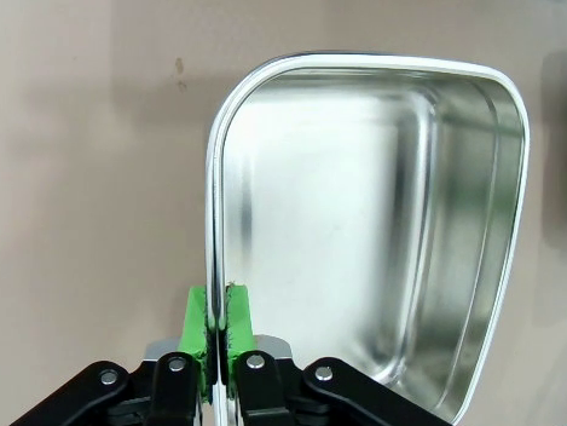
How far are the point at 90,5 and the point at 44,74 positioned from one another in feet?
0.19

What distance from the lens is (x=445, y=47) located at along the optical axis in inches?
12.78

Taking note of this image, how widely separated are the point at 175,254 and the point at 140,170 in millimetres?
64

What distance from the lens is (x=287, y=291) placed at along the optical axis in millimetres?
304

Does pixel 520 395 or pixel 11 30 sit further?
pixel 520 395

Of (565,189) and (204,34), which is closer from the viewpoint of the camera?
(204,34)

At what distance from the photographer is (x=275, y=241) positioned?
29.7cm

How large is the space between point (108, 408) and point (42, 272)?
0.735 ft

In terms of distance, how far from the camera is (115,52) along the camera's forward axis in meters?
0.27

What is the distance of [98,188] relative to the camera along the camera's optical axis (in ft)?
0.92

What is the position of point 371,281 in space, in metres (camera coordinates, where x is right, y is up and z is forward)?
(0.065, -0.050, 0.317)

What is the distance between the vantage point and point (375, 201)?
0.29m

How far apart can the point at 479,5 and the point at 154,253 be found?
1.103ft

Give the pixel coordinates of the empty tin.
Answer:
(364, 229)

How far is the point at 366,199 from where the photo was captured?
0.29 m

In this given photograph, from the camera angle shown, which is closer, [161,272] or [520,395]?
[161,272]

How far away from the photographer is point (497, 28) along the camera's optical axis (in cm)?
33.4

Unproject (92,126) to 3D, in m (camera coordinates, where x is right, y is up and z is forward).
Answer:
(-0.128, 0.058, 0.272)
